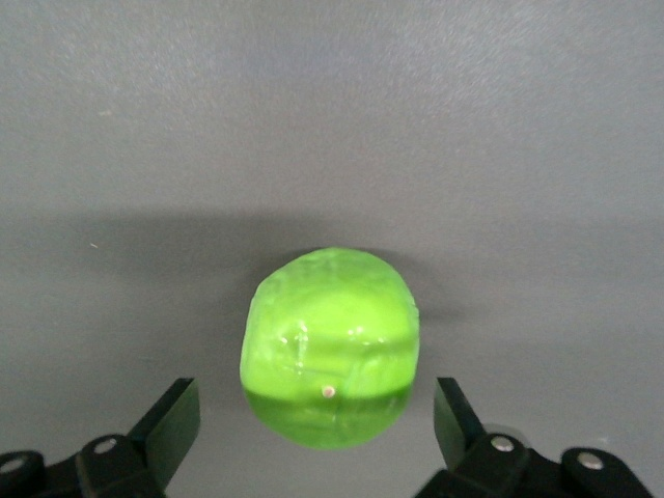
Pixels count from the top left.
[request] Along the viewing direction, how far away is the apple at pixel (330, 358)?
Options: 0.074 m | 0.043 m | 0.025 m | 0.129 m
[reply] 0.129 m
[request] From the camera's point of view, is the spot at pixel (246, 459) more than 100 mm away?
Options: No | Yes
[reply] Yes
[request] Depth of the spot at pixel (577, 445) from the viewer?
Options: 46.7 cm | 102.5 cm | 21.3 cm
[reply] 21.3 cm
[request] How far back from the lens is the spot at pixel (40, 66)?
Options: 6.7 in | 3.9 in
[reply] 6.7 in
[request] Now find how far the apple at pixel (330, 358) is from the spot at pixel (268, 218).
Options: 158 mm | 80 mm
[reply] 80 mm
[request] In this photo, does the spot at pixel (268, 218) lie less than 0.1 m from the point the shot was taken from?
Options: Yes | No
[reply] No
